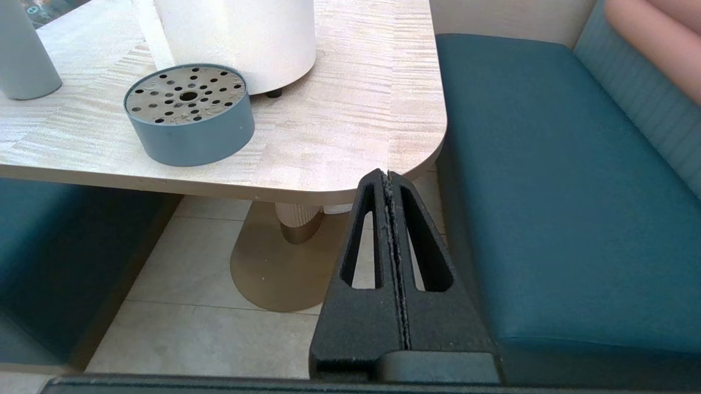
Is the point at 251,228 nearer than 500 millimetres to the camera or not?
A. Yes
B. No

B.

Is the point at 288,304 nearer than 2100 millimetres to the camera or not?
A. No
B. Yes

B.

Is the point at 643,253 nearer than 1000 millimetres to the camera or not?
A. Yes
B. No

A.

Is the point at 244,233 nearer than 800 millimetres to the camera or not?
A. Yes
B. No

B.

